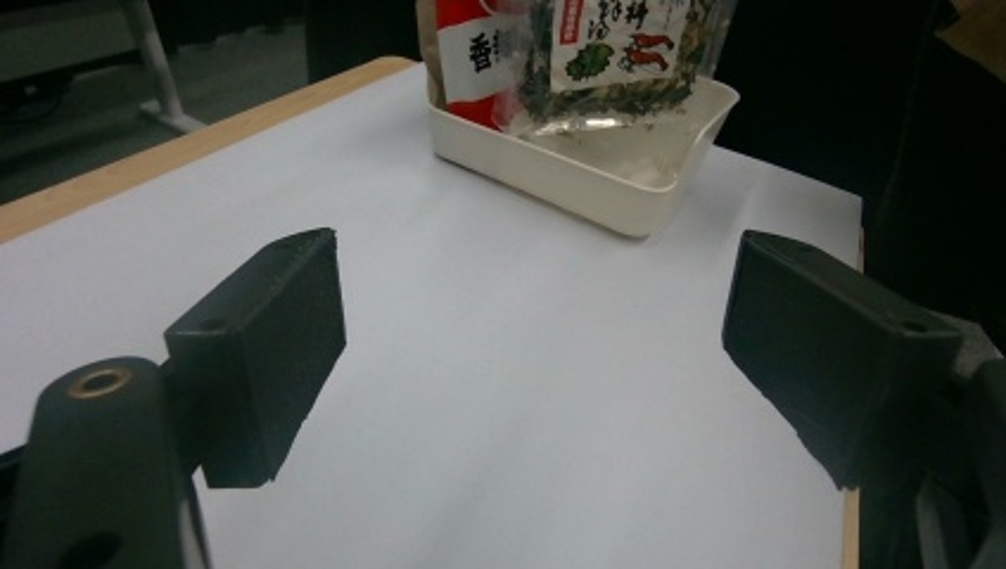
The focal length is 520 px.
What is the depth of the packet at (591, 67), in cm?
40.9
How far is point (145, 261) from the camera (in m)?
0.329
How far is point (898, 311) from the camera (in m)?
0.073
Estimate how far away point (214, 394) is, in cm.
6.9
